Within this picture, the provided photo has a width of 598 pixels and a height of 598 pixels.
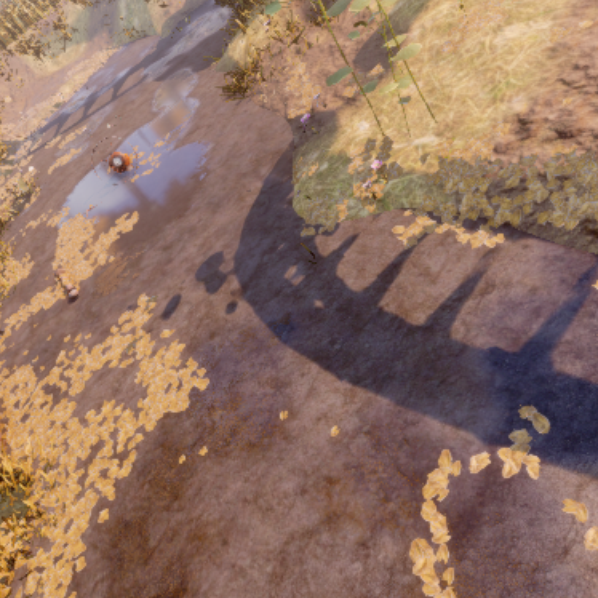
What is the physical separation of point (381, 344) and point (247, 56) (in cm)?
912

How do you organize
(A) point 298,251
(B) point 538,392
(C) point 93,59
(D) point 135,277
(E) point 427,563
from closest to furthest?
(E) point 427,563
(B) point 538,392
(A) point 298,251
(D) point 135,277
(C) point 93,59

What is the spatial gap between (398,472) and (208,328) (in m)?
3.28

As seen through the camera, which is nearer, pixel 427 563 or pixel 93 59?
pixel 427 563

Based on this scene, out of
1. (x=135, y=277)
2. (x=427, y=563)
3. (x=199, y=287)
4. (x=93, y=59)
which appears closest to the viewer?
(x=427, y=563)

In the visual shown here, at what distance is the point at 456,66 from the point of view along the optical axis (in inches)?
271

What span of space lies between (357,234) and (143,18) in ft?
55.1

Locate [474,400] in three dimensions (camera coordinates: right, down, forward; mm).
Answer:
(1475, 856, 4370)

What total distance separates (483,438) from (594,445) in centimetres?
76

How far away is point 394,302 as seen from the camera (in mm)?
5417

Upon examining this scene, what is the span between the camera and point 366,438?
4635 millimetres

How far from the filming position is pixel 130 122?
13.4 metres

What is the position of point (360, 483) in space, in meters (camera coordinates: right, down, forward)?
(0.52, 1.58, 4.42)

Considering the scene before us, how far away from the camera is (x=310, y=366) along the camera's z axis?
5.45 meters

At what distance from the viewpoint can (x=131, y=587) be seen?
4.90 metres

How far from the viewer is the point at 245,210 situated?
314 inches

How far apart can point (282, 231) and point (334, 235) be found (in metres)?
0.94

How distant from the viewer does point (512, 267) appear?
4.97 metres

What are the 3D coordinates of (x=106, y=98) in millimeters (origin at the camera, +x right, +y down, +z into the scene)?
(-6151, -6393, 16079)

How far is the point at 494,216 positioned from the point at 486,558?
331 centimetres

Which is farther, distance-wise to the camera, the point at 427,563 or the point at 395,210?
the point at 395,210

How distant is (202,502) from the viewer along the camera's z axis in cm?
509

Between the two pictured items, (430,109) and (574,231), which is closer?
(574,231)
